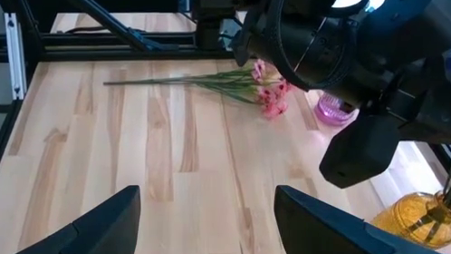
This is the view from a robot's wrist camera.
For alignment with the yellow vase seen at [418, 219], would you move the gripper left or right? right
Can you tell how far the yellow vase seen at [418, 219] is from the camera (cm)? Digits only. 33.1
